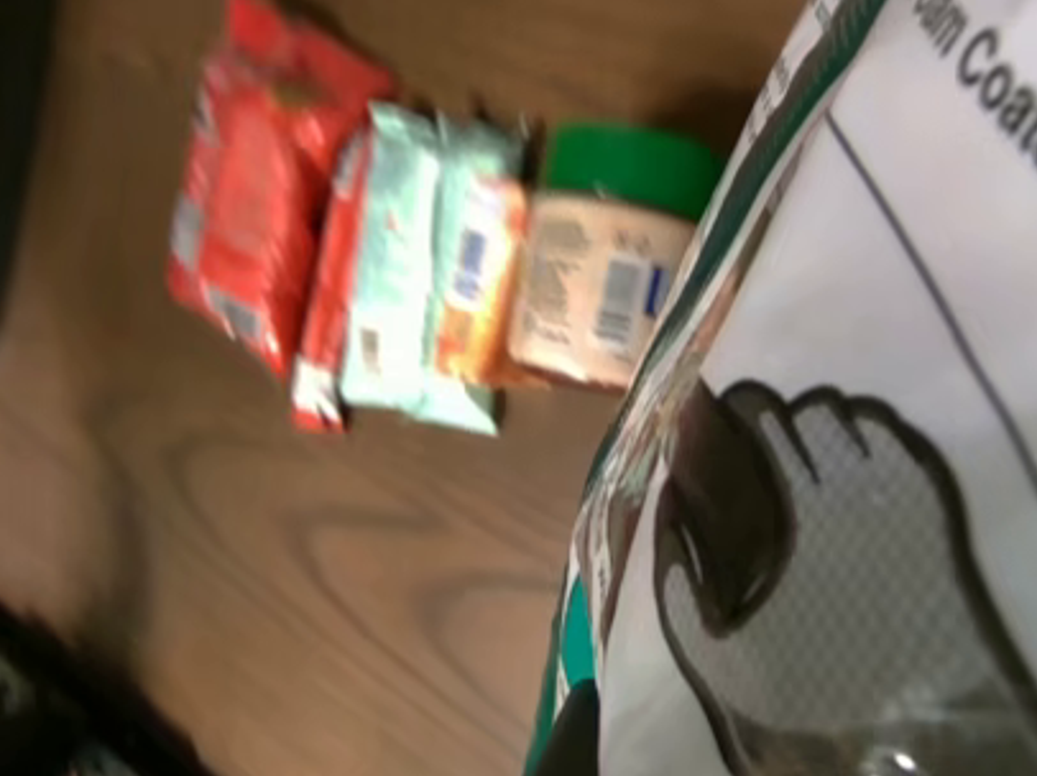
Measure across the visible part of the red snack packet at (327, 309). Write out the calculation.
Actual span: about 13.4 cm
Opposite edges: (315, 431), (343, 154)
Span in the image = sqrt((343 - 315)^2 + (431 - 154)^2) = 278 px
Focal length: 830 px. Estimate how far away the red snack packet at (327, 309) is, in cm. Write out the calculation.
Distance from the camera = focal length * actual span / span in the image = 830 * 13.4 / 278 = 40.0 cm
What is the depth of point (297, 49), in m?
0.397
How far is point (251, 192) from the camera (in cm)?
39.1
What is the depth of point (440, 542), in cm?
38.5
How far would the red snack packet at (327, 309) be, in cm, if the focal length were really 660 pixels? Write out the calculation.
Distance from the camera = focal length * actual span / span in the image = 660 * 13.4 / 278 = 31.8 cm
